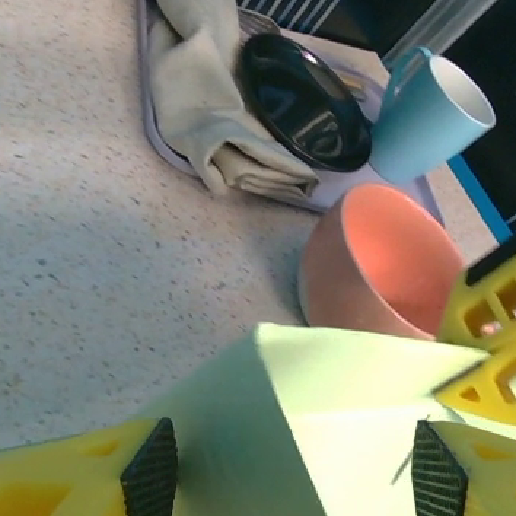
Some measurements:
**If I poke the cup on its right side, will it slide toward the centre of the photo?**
yes

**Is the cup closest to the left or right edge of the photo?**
right

